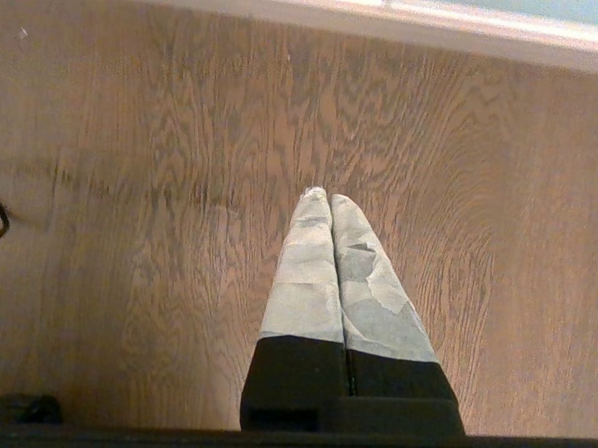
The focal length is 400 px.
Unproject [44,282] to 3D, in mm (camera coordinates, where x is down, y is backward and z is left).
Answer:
(89, -587, 383)

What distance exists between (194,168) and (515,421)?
2.096ft

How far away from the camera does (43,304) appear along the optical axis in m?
0.588

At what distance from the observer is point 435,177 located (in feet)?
2.022

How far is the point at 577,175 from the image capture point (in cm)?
62.9

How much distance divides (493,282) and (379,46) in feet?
1.321

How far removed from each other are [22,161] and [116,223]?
0.168m

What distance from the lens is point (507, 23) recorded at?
1.736 feet

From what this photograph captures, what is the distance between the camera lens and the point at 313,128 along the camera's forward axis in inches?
23.74

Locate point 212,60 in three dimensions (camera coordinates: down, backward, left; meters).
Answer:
(-0.244, -0.591, 0.129)

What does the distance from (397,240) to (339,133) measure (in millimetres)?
186

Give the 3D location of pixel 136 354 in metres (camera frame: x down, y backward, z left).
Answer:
(0.198, -0.596, 0.246)

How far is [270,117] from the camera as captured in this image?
1.963 ft

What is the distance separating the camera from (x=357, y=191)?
24.01 inches

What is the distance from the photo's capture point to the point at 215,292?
1.973 feet

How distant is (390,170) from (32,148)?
53.9 centimetres

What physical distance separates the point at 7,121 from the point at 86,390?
421 millimetres

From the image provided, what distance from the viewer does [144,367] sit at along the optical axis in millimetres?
597
